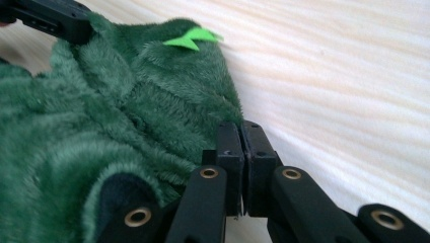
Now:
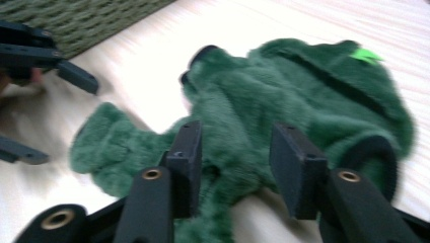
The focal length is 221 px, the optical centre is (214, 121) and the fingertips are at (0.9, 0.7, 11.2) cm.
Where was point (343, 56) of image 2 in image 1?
[152, 44]
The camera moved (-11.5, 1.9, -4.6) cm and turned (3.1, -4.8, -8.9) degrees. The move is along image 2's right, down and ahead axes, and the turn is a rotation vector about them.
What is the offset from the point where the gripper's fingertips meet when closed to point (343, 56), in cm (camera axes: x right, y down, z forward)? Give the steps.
Match in image 1: (152, 44)
Lens distortion: small
Without the rotation = (152, 44) rotated by (-3.1, 4.8, 8.9) degrees = (184, 51)
Shift in x = 184 - 343 = -159 px
Pixels from centre = 184 - 214 = -30 px
Depth = (focal length × move right - pixels from centre × move ahead) / shift = (221 × (-11.5) - (-30) × (-4.6)) / (-159) = (-2541.5 - 138) / (-159) = -2679.5 / (-159) = 16.9 cm
Right of the camera = (x - centre x) × depth / focal length = (343 - 214) × 16.9 / 221 = 9.9 cm
Down from the camera = (y - centre y) × depth / focal length = (56 - 121) × 16.9 / 221 = -5.0 cm
Offset = (right, down, depth) - fingertips = (9.9, -5.0, 16.9) - (0.9, 0.7, 11.2) = (9.0, -5.7, 5.7) cm
Is that point where the fingertips would close? no
